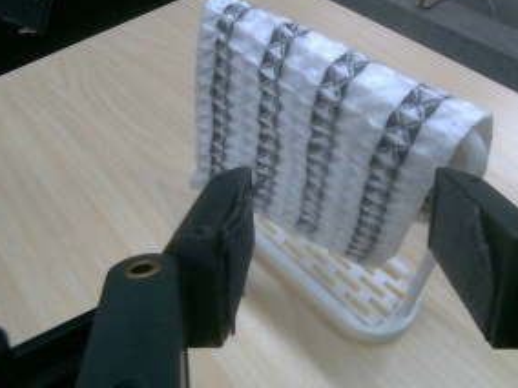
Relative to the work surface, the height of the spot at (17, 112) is 0.0 cm.
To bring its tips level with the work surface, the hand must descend 20.1 cm.
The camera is 29.4 cm above the work surface.
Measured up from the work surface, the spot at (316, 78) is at 18.9 cm.
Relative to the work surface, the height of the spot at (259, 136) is 13.7 cm.
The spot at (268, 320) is 0.0 cm above the work surface.
